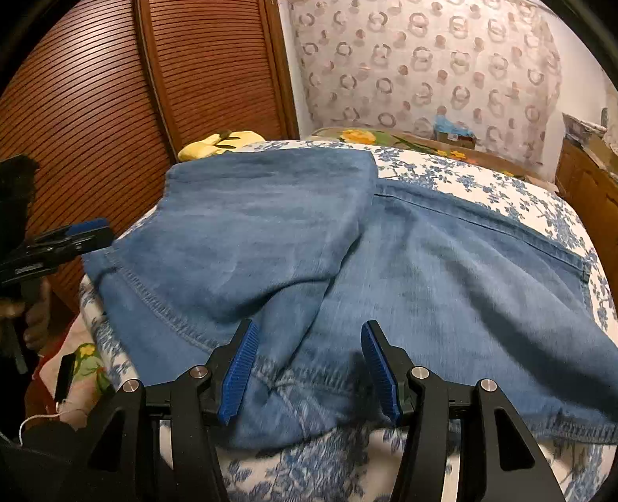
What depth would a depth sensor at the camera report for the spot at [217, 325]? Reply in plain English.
In this image, the depth of the spot at [217, 325] is roughly 14 cm.
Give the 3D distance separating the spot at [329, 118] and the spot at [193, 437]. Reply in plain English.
Taking depth into account, the spot at [329, 118] and the spot at [193, 437] are 227 cm apart.
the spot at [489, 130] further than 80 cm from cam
Yes
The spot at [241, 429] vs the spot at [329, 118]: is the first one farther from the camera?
No
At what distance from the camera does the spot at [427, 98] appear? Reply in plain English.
The spot at [427, 98] has a depth from the camera of 148 cm.
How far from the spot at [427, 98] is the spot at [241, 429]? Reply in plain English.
A straight line from the spot at [241, 429] to the spot at [427, 98] would be 207 cm long.
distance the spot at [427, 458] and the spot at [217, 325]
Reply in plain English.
Straight-line distance, the spot at [427, 458] to the spot at [217, 325]: 13 cm.
